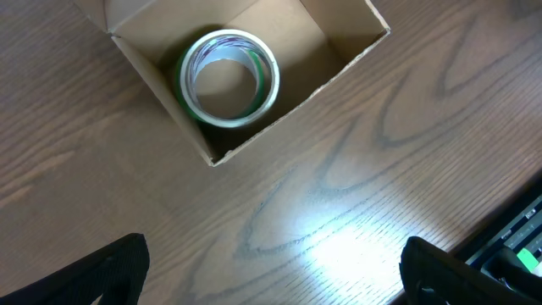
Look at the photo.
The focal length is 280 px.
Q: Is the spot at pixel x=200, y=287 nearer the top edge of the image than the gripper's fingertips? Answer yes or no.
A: No.
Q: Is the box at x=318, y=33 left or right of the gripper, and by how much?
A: 5.6 cm to the right to line up with the box at x=318, y=33.
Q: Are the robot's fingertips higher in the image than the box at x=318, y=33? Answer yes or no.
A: No.
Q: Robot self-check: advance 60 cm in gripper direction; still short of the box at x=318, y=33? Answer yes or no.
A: no
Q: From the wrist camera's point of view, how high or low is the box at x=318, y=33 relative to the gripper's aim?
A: Estimate: 5.6 cm up.
